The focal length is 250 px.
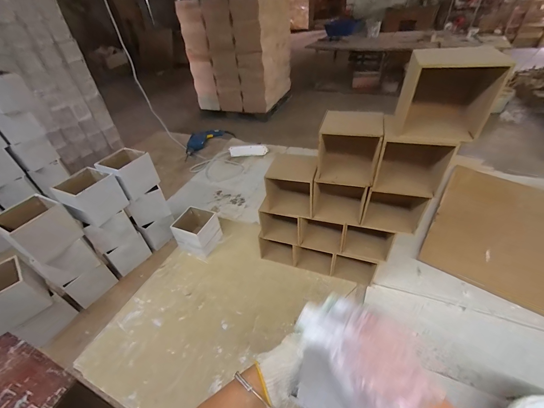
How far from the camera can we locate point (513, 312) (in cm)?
62.3

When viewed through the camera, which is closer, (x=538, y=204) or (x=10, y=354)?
(x=10, y=354)

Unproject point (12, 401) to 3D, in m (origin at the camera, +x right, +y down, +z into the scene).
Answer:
(-0.764, 0.582, 0.703)

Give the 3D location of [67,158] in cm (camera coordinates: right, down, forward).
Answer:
(-168.3, -37.5, 200.6)

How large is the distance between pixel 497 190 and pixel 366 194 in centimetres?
86.3

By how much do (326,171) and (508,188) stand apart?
93.8 centimetres

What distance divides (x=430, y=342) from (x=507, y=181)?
834 mm

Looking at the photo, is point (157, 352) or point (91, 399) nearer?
point (157, 352)

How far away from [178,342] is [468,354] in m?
0.680

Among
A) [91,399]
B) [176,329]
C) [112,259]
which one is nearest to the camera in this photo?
[176,329]

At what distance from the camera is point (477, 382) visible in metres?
0.526

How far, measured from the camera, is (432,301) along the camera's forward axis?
2.178ft

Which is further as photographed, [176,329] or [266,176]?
[176,329]

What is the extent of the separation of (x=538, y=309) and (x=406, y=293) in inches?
12.22

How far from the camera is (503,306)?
0.632m

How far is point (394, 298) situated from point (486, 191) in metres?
0.714

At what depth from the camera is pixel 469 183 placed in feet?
3.481

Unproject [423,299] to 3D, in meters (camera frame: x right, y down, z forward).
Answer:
(0.400, 0.254, 0.670)

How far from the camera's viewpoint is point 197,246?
0.772 meters

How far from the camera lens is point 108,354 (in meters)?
0.626

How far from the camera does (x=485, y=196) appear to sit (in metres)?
1.031

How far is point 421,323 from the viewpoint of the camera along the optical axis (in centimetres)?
62.6

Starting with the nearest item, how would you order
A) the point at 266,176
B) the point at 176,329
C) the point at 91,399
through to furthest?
the point at 266,176
the point at 176,329
the point at 91,399
